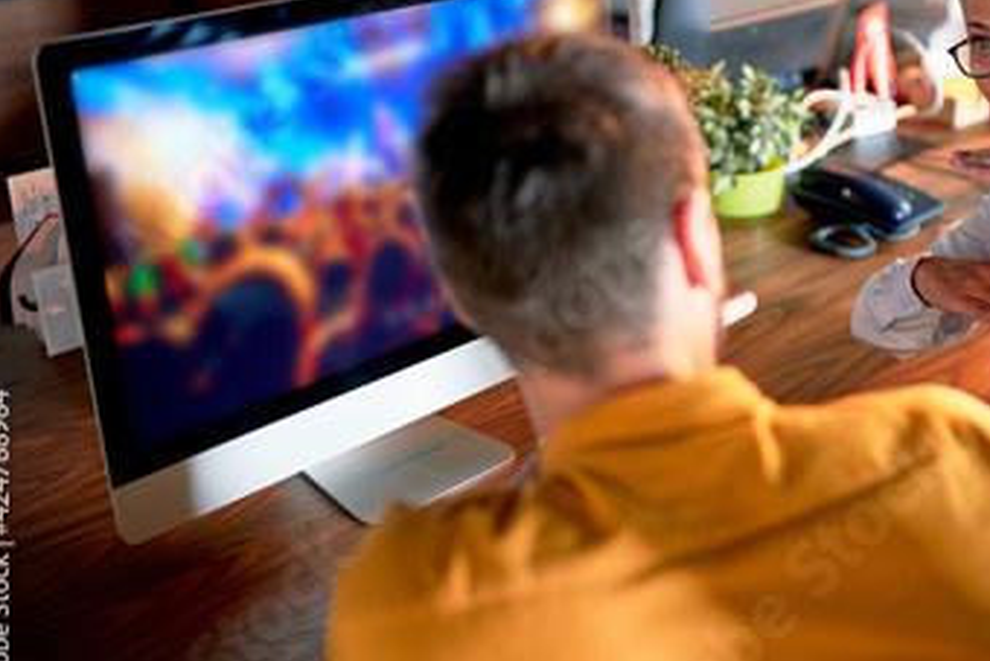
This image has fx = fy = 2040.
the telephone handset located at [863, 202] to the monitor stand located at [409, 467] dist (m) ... 0.78
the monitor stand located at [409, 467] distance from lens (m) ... 2.03
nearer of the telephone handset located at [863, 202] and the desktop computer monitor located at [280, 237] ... desktop computer monitor
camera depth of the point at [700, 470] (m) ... 1.47
